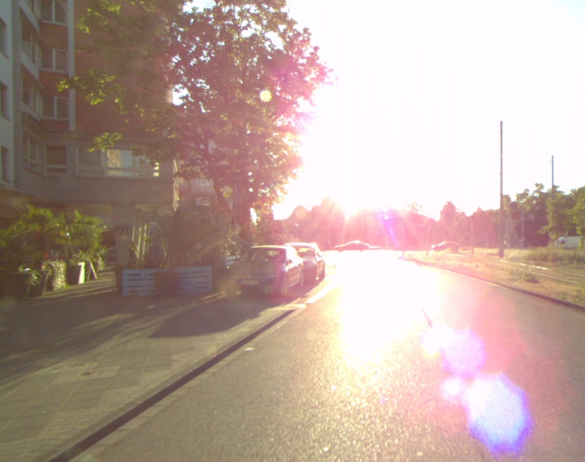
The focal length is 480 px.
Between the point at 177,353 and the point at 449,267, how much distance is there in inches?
727

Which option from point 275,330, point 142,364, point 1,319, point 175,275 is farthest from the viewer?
point 175,275

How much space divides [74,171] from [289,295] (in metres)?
21.1

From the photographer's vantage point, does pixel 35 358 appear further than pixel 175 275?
No

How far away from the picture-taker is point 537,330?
7.67 m

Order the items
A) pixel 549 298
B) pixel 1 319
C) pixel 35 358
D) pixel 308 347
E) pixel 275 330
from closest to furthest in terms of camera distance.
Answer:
pixel 308 347
pixel 35 358
pixel 275 330
pixel 549 298
pixel 1 319

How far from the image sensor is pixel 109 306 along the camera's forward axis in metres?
13.7

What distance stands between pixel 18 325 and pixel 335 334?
6.64m

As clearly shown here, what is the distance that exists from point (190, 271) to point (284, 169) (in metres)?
7.88

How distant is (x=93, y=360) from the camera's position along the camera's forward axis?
7824mm

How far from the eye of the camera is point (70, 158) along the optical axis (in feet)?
104

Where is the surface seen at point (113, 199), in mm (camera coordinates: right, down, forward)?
(-10127, -1822, 32046)

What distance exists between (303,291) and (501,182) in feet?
88.8

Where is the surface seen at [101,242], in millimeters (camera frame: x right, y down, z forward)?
(-6805, 493, 20235)

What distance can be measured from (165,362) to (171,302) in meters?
7.00

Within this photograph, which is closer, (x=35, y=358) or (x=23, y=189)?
(x=35, y=358)

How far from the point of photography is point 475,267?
878 inches

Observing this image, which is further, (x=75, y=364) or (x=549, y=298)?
(x=549, y=298)

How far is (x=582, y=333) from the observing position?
7.07 meters

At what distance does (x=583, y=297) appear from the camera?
408 inches

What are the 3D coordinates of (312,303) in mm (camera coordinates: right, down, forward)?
(720, 2026, 13307)

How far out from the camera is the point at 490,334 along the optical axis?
754cm

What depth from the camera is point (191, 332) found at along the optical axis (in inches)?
374
